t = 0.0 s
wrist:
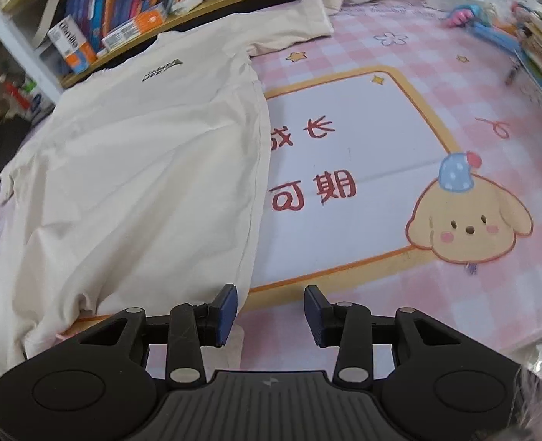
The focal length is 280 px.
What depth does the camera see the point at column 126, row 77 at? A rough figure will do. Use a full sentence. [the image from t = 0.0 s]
From the look of it, the point at column 126, row 77 is 44 centimetres from the camera.

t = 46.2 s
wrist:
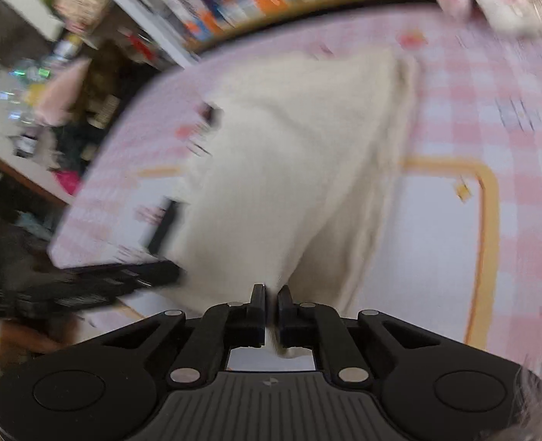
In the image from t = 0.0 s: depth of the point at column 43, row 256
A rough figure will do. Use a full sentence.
Along the camera's viewing axis, the point at column 43, row 256 is 20 centimetres out.

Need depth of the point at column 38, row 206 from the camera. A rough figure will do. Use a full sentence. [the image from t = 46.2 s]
The point at column 38, row 206 sits 250 centimetres from the camera.

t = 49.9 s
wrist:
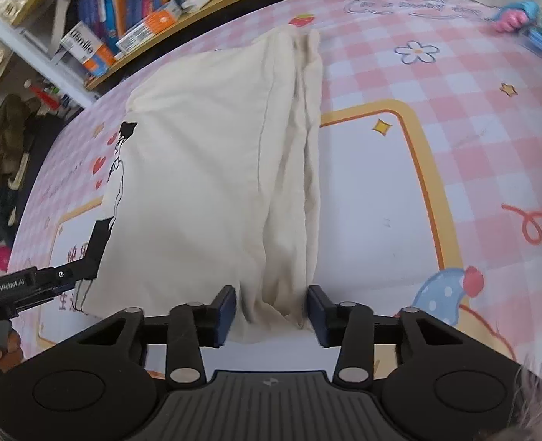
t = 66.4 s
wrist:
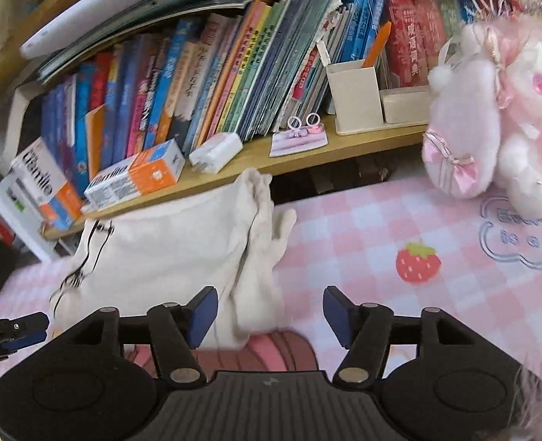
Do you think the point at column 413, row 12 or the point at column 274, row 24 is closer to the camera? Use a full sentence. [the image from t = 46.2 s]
Between the point at column 413, row 12 and the point at column 274, row 24, the one closer to the camera is the point at column 413, row 12.

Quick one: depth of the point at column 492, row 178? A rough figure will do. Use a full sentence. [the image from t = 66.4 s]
The z-distance from the camera to the point at column 492, row 178 is 21 centimetres.

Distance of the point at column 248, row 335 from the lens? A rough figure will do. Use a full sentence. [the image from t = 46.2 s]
The point at column 248, row 335 has a depth from the camera of 9 centimetres.

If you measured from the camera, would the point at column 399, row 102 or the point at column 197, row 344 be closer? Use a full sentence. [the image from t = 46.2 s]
Comparing the point at column 399, row 102 and the point at column 197, row 344, the smaller distance from the camera belongs to the point at column 197, row 344.

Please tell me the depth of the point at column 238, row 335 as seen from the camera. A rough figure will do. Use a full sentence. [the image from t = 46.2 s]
Measured from the camera, the point at column 238, row 335 is 9 centimetres away.

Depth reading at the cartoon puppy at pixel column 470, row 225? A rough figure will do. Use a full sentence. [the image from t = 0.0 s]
The photo places the cartoon puppy at pixel column 470, row 225 at a depth of 16 centimetres.

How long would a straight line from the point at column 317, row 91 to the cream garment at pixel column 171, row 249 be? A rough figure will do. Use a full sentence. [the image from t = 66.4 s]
Taking depth into account, the point at column 317, row 91 and the cream garment at pixel column 171, row 249 are 24 centimetres apart.

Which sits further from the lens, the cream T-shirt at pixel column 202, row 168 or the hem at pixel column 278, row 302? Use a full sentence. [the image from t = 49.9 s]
As for the hem at pixel column 278, row 302 and the cream T-shirt at pixel column 202, row 168, the farther away is the cream T-shirt.

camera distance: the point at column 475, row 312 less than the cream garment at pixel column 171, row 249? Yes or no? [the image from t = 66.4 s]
Yes

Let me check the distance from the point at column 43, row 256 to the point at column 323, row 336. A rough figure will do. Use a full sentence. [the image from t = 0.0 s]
The direct distance between the point at column 43, row 256 and the point at column 323, row 336 works out to 25 centimetres.

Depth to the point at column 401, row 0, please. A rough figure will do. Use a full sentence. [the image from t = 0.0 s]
Looking through the camera, the point at column 401, row 0 is about 35 centimetres away.

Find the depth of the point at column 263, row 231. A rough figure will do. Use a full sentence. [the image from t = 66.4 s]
From the look of it, the point at column 263, row 231 is 22 centimetres from the camera.

